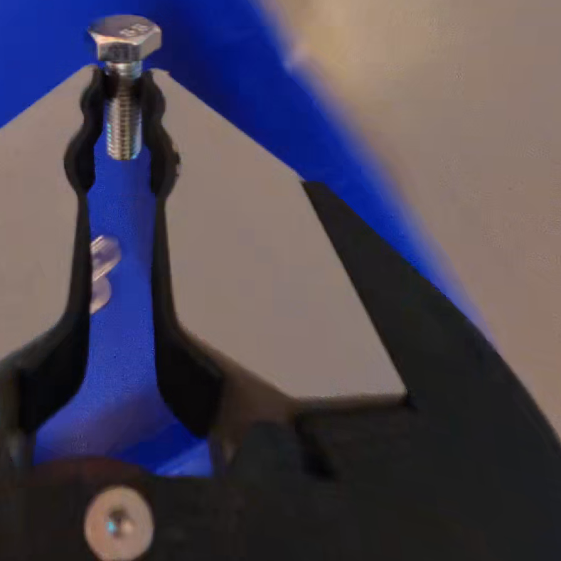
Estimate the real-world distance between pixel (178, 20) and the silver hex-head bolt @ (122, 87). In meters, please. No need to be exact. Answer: Around 0.18 m.
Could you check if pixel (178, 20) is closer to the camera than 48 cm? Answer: yep
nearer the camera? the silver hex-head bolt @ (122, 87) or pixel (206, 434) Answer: Pixel (206, 434) is closer to the camera.
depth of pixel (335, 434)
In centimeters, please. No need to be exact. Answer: Somewhere near 7 cm.
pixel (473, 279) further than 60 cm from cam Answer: nope
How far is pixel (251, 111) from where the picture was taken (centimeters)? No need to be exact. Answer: Roughly 26 cm.
